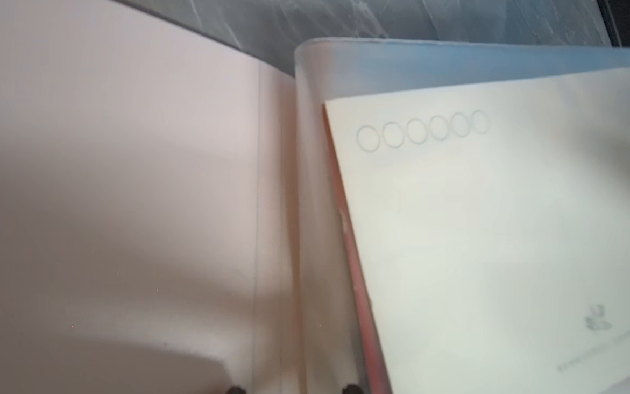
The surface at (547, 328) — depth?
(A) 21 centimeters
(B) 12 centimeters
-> (B) 12 centimeters
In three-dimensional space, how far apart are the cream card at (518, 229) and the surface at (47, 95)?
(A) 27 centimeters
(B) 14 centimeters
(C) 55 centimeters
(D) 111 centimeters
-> (B) 14 centimeters
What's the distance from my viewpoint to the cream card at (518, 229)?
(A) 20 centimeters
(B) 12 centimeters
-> (B) 12 centimeters
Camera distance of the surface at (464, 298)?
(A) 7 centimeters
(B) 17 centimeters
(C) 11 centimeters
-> (C) 11 centimeters
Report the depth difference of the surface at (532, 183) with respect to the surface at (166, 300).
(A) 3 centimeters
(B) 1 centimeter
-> (A) 3 centimeters
